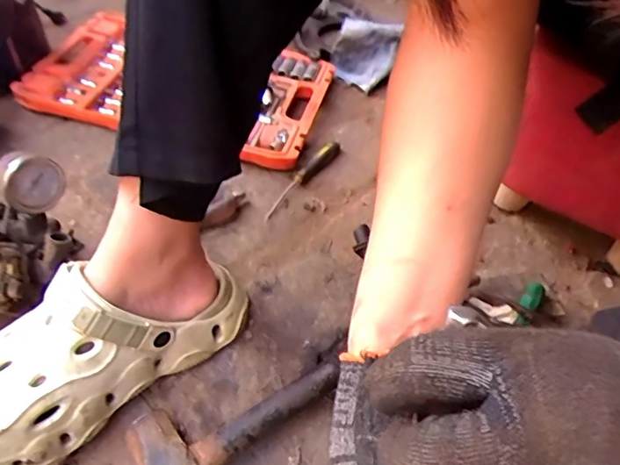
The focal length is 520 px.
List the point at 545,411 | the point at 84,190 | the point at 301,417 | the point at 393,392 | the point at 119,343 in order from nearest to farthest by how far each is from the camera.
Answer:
the point at 545,411 < the point at 393,392 < the point at 119,343 < the point at 301,417 < the point at 84,190

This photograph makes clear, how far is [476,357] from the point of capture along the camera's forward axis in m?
0.19

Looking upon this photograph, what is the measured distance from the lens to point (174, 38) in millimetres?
312

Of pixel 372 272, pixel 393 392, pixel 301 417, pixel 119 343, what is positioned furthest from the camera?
pixel 301 417

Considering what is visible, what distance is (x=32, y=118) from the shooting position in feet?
2.20

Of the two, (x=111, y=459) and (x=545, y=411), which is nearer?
(x=545, y=411)

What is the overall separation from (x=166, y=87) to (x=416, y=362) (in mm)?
229

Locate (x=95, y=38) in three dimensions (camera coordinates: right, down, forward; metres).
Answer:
(-0.301, -0.273, 0.733)

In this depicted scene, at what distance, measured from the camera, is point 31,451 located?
361mm

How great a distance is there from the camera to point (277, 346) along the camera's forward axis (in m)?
0.49

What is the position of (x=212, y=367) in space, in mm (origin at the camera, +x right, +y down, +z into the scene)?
(-87, 121, 467)

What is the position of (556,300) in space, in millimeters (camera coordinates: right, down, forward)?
(265, 73, 561)

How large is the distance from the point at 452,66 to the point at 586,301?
14.72 inches

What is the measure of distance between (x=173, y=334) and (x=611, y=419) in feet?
1.07

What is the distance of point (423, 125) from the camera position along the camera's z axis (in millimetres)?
315

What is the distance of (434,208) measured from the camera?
298 millimetres

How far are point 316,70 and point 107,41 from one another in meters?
0.31

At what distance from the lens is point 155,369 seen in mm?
428

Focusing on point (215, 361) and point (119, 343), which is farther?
point (215, 361)

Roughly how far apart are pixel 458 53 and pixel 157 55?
0.18 metres

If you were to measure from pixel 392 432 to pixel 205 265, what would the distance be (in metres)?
0.28

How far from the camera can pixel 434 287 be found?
293mm

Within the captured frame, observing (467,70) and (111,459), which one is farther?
(111,459)
